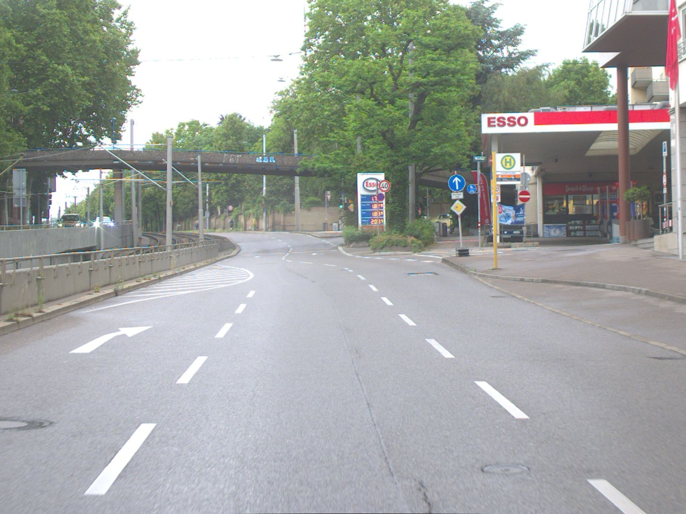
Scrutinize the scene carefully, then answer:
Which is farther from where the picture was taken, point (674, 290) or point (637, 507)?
point (674, 290)

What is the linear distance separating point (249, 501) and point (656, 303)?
21330mm

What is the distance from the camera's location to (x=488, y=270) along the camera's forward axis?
1674 inches

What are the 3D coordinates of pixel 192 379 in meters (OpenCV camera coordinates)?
(-1.53, 1.24, 14.95)

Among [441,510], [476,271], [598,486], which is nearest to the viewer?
[441,510]

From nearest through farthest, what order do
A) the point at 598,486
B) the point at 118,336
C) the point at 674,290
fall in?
1. the point at 598,486
2. the point at 118,336
3. the point at 674,290

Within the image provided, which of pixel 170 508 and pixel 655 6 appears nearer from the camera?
pixel 170 508

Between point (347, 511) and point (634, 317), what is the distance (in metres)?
18.1

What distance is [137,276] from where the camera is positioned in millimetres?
39331

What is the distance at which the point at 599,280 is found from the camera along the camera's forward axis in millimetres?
35587

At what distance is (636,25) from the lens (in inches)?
1787

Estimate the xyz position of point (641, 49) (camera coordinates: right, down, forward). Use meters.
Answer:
(10.23, -7.05, 50.23)

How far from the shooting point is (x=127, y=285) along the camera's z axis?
33203 mm

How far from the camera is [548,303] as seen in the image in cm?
3046

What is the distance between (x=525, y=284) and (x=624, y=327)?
13.0 metres

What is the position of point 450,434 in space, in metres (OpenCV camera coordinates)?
(0.82, 1.35, 11.27)

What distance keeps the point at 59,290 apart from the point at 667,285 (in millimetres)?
13256

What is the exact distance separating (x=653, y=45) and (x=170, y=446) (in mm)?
41321

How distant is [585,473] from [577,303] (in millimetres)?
20565

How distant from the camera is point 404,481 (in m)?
9.06

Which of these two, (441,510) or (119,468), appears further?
(119,468)

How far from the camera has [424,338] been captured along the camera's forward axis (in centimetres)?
2100

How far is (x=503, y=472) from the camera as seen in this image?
960 cm
